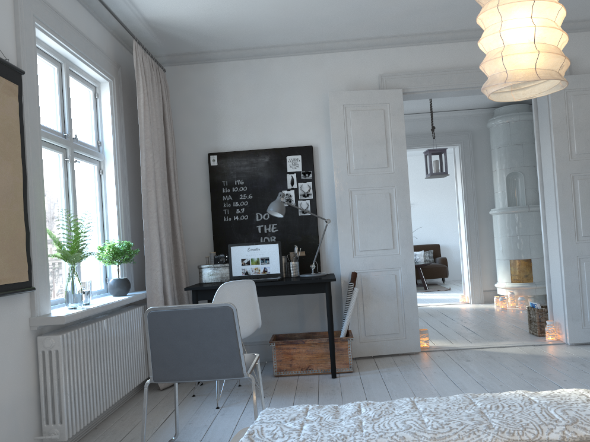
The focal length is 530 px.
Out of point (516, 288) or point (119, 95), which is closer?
point (119, 95)

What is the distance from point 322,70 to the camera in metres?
4.81

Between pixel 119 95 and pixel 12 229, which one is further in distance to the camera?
pixel 119 95

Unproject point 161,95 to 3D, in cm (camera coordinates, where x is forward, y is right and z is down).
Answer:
(449, -113, -107)

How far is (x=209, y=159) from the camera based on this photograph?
15.7 feet

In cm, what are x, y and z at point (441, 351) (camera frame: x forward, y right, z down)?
(464, 130, 116)

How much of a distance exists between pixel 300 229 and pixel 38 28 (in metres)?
2.55

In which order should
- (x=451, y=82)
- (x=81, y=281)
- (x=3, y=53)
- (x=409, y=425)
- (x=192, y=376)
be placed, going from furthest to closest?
(x=451, y=82) > (x=81, y=281) > (x=3, y=53) > (x=192, y=376) > (x=409, y=425)

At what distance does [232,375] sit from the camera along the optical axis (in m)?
2.43

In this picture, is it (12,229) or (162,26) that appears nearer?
(12,229)

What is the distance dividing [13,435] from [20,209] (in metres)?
1.08

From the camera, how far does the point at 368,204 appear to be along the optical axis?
15.1 feet

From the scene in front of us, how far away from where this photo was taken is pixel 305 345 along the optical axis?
13.5ft

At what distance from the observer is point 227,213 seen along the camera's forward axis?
475 centimetres

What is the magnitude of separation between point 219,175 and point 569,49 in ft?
10.9

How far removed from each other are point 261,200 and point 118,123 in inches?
54.1

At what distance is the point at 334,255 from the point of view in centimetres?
474

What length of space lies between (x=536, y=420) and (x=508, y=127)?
667 centimetres

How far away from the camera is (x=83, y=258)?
3.06 meters

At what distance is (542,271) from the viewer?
7.00 meters

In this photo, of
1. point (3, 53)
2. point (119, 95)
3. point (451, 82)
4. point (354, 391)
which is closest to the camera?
point (3, 53)

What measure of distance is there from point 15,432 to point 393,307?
10.00 feet

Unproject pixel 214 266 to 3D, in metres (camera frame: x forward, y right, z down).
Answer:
(4.41, -0.68, 0.38)
